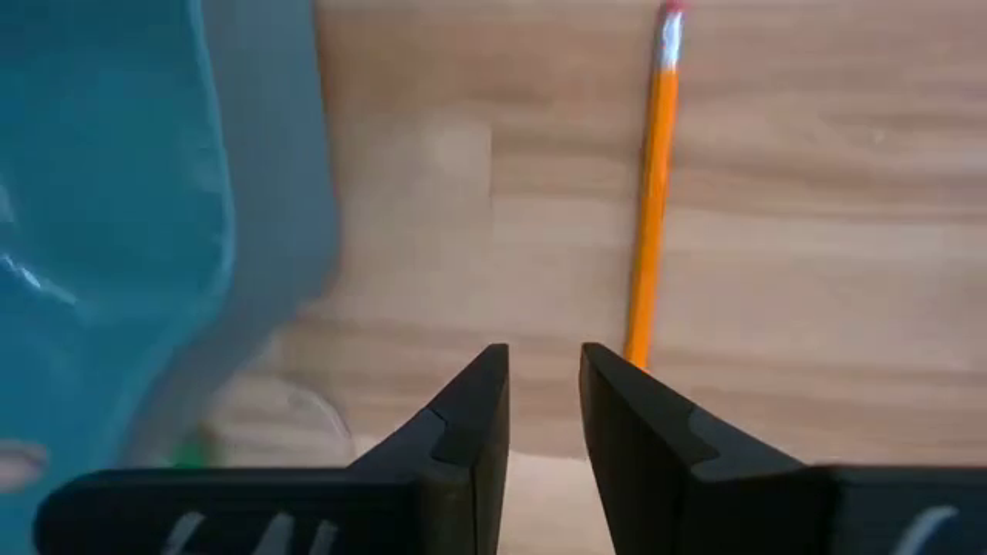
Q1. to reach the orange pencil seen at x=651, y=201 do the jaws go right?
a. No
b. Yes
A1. b

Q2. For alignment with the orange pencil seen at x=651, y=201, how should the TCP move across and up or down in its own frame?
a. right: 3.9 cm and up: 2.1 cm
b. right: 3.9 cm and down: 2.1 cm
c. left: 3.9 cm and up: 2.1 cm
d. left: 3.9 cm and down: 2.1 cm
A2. a

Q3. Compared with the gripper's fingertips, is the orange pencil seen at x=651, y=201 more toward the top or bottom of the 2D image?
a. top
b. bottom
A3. a

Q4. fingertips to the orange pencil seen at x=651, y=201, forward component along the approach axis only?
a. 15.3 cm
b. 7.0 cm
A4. b

